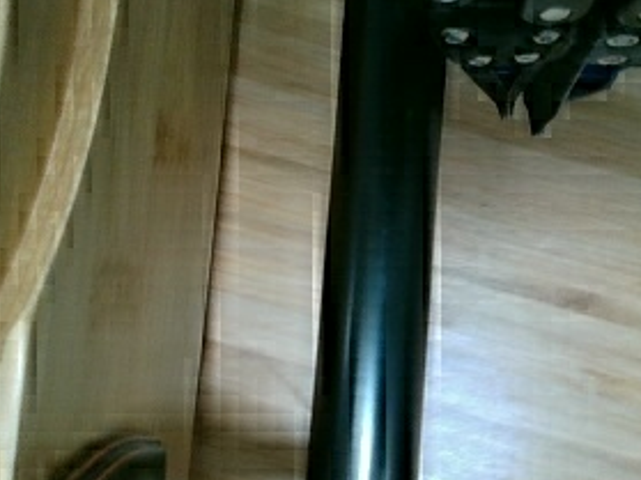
Query: From the viewpoint of this shot, is pixel (274, 426) under 31 centimeters away? Answer yes or no.
Result: Yes.
Query: Could you estimate how far pixel (639, 412) is from the camera? Tell me briefly.
Result: 19.3 centimeters.
Query: Between pixel (639, 412) and pixel (531, 336), how far is it? Tell me briefly.
Result: approx 3.6 centimeters
Query: does pixel (499, 338) sit further than 10 centimeters away from the lens
Answer yes or no.
Result: Yes.
Query: Work out how far pixel (309, 106) is from the camera's viewpoint. Tell me briefly.
Result: Looks like 21.5 centimeters.
Query: Looking at this photo, what's the depth of pixel (547, 442)? Answer in a sentence.
Result: That's 19.5 centimeters.
